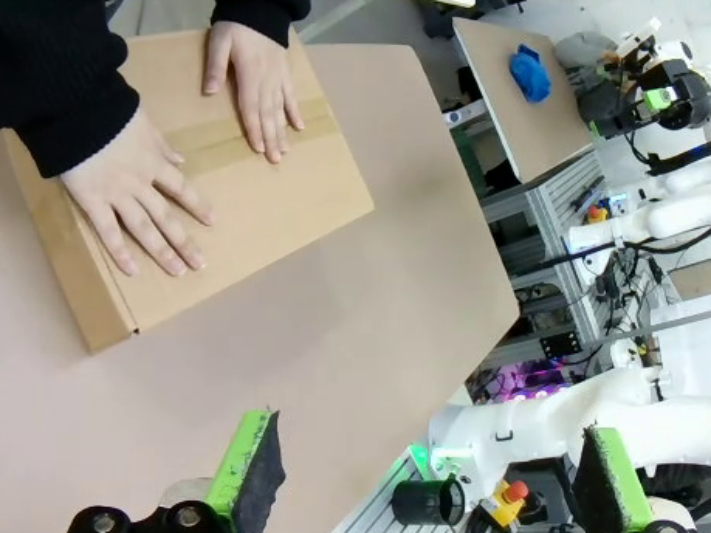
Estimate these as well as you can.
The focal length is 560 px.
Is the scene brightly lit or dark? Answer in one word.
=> Bright
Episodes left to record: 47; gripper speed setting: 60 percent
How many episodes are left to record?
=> 47 episodes
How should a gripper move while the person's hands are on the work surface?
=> Slowly, keeping clear of the hands
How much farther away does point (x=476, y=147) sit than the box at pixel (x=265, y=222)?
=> Roughly 198 cm farther from the camera.
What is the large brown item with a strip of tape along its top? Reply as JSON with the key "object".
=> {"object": "cardboard box"}
